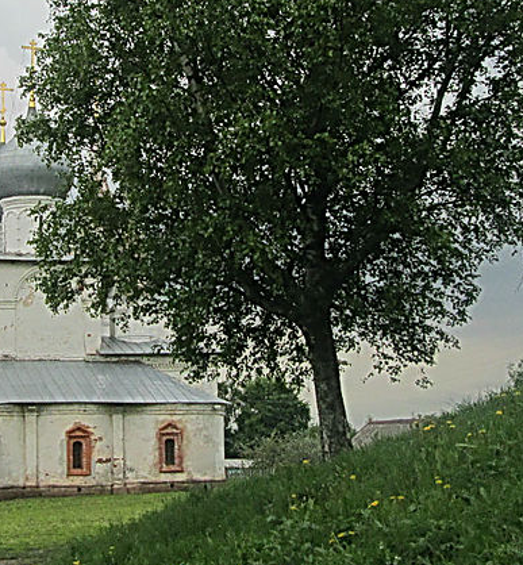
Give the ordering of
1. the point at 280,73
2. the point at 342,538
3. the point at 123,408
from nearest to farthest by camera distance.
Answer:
the point at 342,538 < the point at 280,73 < the point at 123,408

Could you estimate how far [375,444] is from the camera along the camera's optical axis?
12878 millimetres

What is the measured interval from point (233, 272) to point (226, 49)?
2.50 meters

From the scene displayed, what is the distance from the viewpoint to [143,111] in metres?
12.9

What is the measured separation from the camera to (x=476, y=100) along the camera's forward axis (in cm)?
1350

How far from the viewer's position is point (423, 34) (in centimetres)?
1311

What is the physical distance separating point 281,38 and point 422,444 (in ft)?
13.6

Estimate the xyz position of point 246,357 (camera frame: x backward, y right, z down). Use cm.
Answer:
(-1527, -18, 90)

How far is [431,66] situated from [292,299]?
2.90 metres

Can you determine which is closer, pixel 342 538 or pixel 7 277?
pixel 342 538

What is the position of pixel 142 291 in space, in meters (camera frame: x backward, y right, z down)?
(-14.18, -1.34, 0.10)

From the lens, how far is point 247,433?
5961cm

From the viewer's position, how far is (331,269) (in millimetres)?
13675

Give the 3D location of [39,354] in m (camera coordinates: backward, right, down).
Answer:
(-39.79, -7.04, 2.31)

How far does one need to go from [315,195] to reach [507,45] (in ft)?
8.29

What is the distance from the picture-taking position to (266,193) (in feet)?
41.7

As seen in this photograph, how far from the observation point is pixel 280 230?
42.3 ft

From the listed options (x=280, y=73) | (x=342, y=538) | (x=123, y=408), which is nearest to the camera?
(x=342, y=538)

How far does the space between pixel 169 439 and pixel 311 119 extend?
2679cm

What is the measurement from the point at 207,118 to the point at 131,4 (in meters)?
1.89

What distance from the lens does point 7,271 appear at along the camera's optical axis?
3958cm

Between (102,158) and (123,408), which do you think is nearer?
(102,158)

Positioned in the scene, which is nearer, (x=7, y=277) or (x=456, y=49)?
(x=456, y=49)
